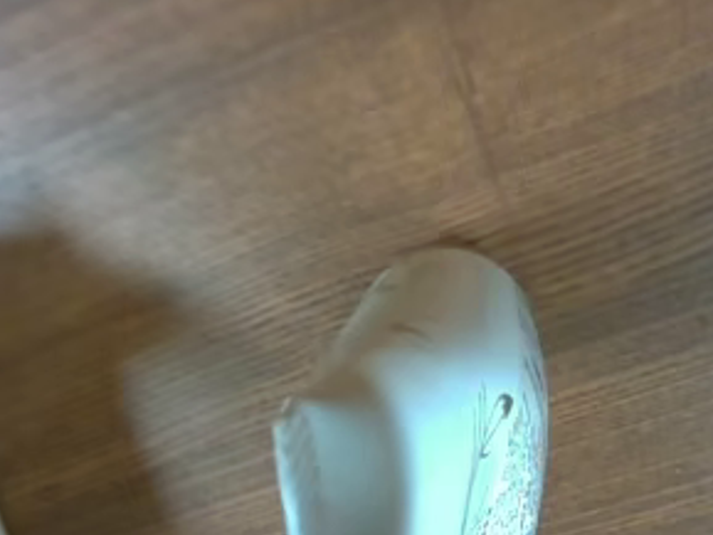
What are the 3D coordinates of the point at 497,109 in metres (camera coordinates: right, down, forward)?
(0.044, -0.049, 0.248)

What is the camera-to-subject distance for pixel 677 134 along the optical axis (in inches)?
9.44

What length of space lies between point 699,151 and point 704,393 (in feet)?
0.255

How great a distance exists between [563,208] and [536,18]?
5.8cm

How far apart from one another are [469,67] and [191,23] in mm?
88

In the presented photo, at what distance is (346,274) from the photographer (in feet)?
0.865

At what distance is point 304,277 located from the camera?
10.47 inches

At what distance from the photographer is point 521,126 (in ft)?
0.812

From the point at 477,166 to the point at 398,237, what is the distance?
3.4cm

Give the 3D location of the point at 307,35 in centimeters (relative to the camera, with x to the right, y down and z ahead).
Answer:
(-1.4, -7.1, 25.4)

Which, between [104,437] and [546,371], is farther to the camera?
[104,437]

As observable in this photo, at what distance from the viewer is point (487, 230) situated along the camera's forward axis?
254 mm

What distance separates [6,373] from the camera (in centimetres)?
28.9

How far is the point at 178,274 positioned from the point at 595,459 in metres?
0.152

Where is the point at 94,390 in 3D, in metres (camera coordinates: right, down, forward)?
(-0.090, 0.043, 0.284)

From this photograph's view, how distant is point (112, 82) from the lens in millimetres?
267

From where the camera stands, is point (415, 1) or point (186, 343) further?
point (186, 343)

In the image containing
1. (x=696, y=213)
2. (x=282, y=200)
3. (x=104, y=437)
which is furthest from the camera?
(x=104, y=437)

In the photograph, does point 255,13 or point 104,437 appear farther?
point 104,437

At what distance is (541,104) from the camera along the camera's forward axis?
245 millimetres

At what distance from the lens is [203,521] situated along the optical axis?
0.285 meters

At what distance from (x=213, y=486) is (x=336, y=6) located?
0.166 meters

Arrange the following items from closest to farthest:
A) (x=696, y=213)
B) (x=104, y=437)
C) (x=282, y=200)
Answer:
(x=696, y=213) < (x=282, y=200) < (x=104, y=437)
